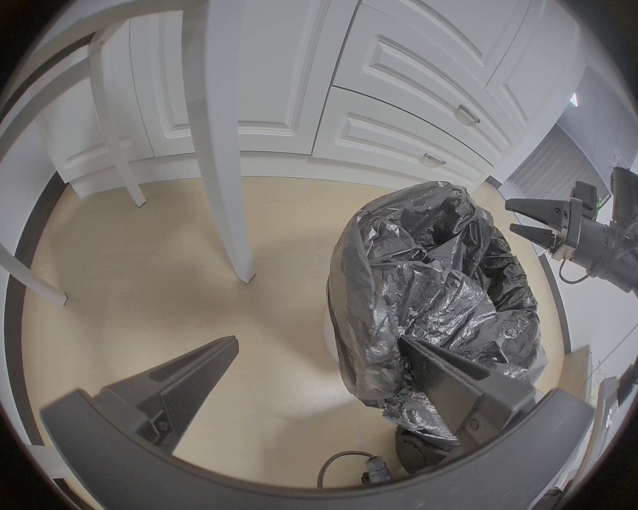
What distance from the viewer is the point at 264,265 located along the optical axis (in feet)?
1.097

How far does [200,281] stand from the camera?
0.284 m

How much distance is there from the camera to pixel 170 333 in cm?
22.5

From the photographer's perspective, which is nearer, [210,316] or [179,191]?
[210,316]

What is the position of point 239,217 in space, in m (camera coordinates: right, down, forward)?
(-0.083, -0.040, 0.170)

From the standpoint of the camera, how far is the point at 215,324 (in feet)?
0.843

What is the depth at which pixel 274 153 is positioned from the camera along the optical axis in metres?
0.396

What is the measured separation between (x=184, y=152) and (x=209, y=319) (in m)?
0.384

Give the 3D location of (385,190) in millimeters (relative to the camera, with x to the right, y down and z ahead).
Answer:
(238, -228, 576)

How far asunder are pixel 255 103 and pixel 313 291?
40.3cm

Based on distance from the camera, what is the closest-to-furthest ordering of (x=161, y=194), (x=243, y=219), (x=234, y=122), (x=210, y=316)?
(x=234, y=122) < (x=243, y=219) < (x=210, y=316) < (x=161, y=194)

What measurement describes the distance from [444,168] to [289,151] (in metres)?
0.544

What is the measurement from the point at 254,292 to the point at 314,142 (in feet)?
1.223

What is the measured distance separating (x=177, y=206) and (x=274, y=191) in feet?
0.822

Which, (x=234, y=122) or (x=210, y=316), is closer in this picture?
(x=234, y=122)

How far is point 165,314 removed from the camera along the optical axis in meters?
0.237

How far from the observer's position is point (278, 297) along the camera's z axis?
311mm

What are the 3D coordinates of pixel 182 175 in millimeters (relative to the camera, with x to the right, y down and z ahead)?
(-372, -218, 375)

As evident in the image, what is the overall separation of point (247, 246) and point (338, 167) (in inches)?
15.01

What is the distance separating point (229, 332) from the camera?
258mm

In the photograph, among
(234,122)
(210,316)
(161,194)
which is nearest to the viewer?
(234,122)

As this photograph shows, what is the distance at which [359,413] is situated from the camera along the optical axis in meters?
0.236

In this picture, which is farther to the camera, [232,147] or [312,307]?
[312,307]
